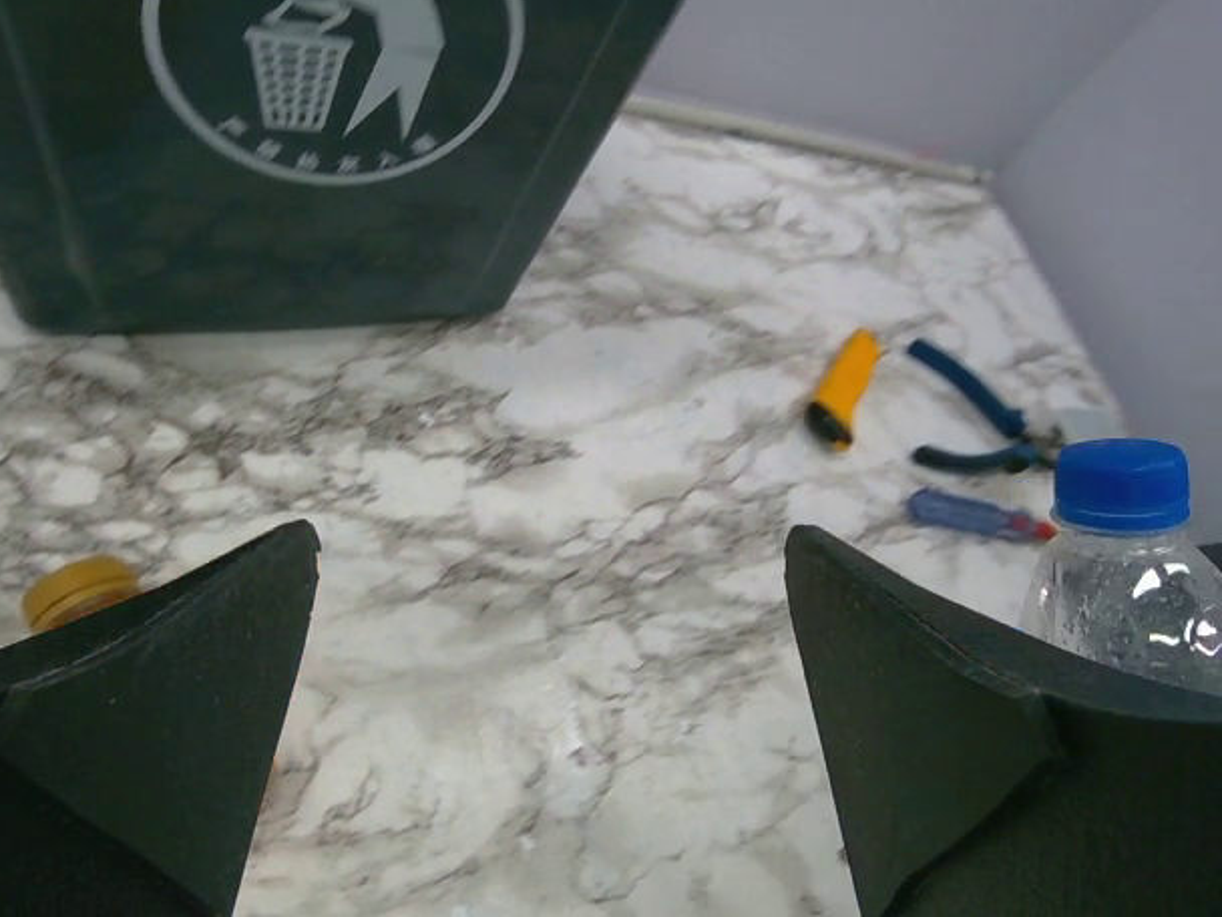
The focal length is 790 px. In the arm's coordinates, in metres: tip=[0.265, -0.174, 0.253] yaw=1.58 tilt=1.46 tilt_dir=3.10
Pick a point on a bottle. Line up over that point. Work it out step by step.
Bottle: at (1126, 594)
Where the gripper would land: (367, 776)
Offset right in the picture ~ 0.164 m
Offset up in the picture ~ 0.014 m
Picture right, in the arm's axes = (cos(yaw), sin(yaw)) = (cos(1.58), sin(1.58)) = (-0.009, 1.000)
Picture up, in the arm's axes = (-sin(yaw), cos(yaw)) = (-1.000, -0.009)
Move = offset right * picture right + offset up * picture up = 0.164 * (-0.009, 1.000) + 0.014 * (-1.000, -0.009) = (-0.015, 0.164) m
New position = tip + move = (0.265, -0.174) + (-0.015, 0.164) = (0.250, -0.010) m
Length of the move = sqrt((-0.015)**2 + 0.164**2) = 0.165 m
Lined up to begin with (within 0.02 m)? 0.165 >= 0.02, so no
